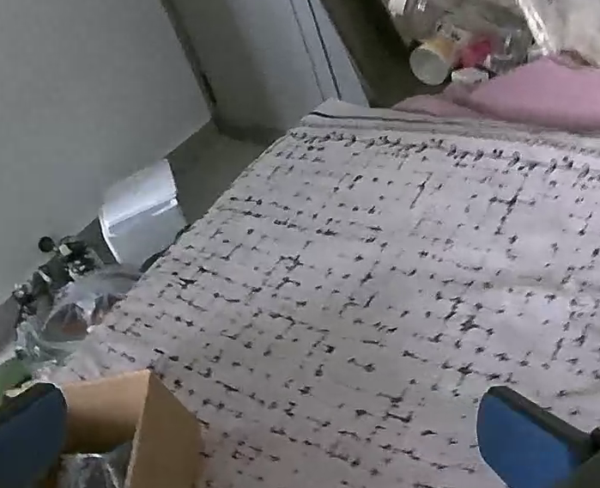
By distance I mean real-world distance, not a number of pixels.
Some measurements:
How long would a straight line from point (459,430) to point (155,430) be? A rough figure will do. approx. 0.21 metres
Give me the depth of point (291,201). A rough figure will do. approx. 0.71 metres
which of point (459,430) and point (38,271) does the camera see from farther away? point (38,271)
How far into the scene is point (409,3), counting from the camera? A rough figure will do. approx. 0.83 metres
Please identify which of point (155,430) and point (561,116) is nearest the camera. point (155,430)
